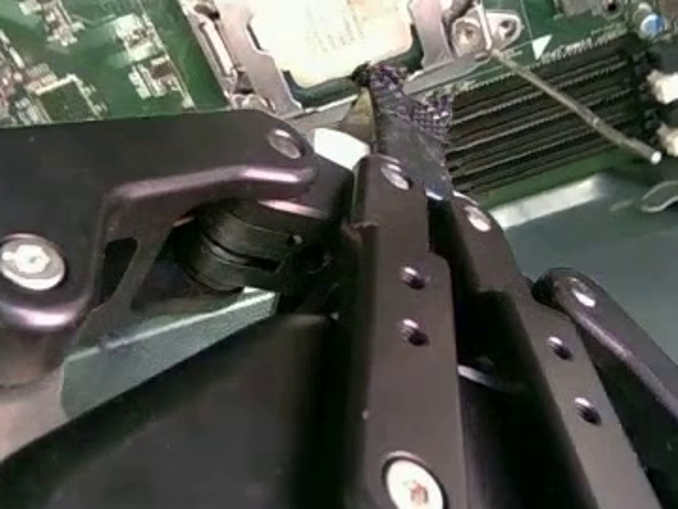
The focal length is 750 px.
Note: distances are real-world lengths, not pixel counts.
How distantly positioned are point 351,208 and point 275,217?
1.1 centimetres

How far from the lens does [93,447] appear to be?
0.205 feet

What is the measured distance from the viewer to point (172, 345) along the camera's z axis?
273 mm

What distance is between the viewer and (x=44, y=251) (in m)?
0.07

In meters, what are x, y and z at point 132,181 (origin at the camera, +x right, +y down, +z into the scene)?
(-0.024, -0.009, 0.088)

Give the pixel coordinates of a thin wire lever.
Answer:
(581,106)

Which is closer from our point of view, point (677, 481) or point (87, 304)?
point (87, 304)

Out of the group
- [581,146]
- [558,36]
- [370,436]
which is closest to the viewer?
[370,436]

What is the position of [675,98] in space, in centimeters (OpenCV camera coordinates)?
(10.2, -4.7, 22.3)

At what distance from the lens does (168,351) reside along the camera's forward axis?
272 mm

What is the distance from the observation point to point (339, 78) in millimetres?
225

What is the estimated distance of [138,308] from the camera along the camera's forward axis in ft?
0.33

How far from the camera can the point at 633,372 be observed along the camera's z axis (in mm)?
106

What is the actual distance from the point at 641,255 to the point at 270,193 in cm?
15.7

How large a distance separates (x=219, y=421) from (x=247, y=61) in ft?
0.55

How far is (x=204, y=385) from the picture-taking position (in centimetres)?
7.3

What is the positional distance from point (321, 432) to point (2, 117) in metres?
0.20

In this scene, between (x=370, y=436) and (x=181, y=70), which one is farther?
(x=181, y=70)
